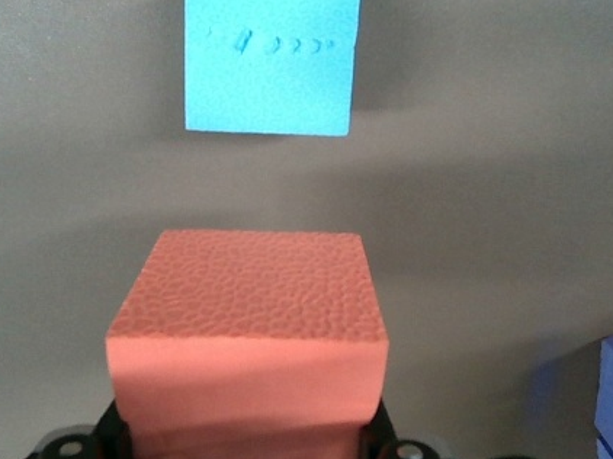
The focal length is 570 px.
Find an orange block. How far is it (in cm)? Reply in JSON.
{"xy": [246, 342], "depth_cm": 11.5}
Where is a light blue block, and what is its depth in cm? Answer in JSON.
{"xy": [272, 23], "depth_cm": 19.3}
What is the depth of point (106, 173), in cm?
27.3
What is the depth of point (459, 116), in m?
0.263
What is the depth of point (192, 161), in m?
0.271
